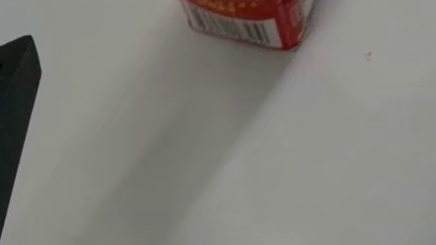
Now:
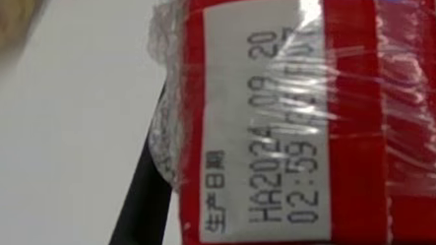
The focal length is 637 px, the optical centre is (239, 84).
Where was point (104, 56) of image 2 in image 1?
out of view
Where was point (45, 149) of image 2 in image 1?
out of view
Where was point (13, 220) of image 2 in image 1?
out of view
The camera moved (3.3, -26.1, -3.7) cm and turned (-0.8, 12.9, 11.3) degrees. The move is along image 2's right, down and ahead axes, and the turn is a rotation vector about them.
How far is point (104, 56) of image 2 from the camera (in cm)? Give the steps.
In image 1: out of view, so can't triangulate
Depth by eye ≈ 31.7 cm
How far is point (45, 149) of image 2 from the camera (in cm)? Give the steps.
In image 1: out of view, so can't triangulate
Depth by eye ≈ 30.1 cm
